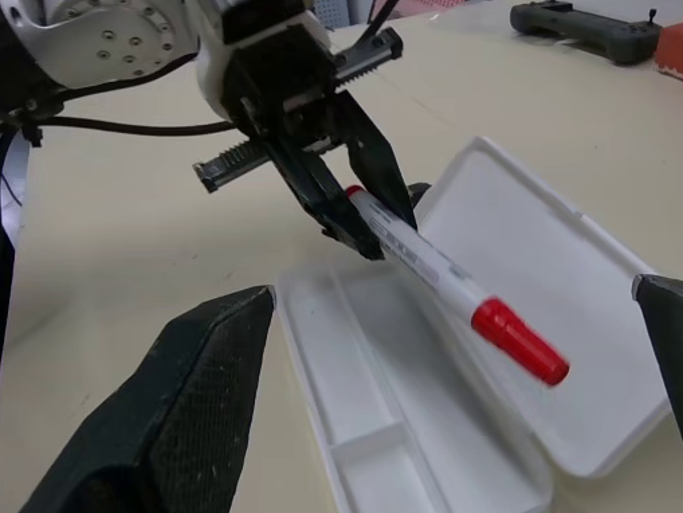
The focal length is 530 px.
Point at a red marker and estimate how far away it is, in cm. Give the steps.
Location: (485, 310)
Edge pixels: (442, 299), (466, 272)
Apparent size = √((466 - 442)² + (299 - 272)²) = 36 px
Real size ≈ 1.3 cm
Depth = focal length · real size / apparent size = 530 · 1.3 / 36 = 19.1 cm
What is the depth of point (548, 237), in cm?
26.5
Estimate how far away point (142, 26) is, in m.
0.257
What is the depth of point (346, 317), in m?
0.344
